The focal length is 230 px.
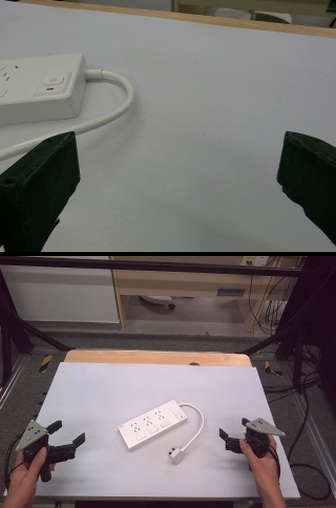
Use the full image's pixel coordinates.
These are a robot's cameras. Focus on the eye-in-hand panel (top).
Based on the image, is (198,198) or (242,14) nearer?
(198,198)

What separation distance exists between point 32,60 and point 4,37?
181mm

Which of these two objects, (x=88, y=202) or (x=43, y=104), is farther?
(x=43, y=104)

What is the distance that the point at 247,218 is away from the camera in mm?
140

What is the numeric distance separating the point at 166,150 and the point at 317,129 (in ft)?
0.418

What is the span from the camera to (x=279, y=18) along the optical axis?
1728 mm

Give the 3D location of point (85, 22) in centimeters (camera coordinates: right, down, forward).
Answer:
(-14.6, -18.3, 39.4)

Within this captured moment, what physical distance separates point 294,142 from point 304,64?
22.8cm

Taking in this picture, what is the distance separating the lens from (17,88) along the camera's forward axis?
20.6 cm

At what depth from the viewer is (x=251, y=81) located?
0.813 ft

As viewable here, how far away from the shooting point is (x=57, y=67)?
232 millimetres

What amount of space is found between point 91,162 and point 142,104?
7.8 centimetres

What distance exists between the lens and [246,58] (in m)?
0.284

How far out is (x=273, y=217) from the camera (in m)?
0.141

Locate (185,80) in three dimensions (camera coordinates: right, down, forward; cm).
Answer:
(1.9, -5.0, 25.3)

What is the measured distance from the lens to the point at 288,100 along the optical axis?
224mm

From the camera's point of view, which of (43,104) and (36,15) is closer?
(43,104)
